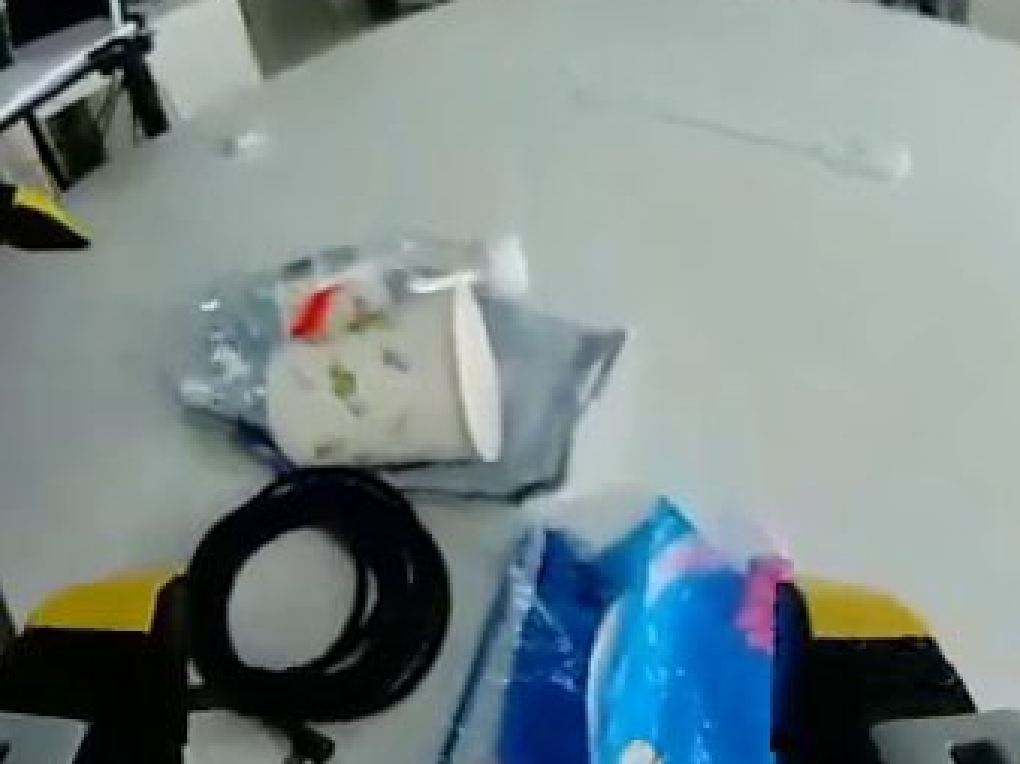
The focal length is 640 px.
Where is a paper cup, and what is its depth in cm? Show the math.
Location: (402, 391)
Edge pixels: (381, 315), (386, 463)
Size in the image = √((386 - 381)² + (463 - 315)²) = 148 px
Actual size ≈ 5.5 cm
Depth = focal length · actual size / size in the image = 640 · 5.5 / 148 = 23.8 cm
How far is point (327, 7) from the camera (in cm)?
453.6
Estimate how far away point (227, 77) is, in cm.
199.9
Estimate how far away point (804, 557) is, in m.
0.204
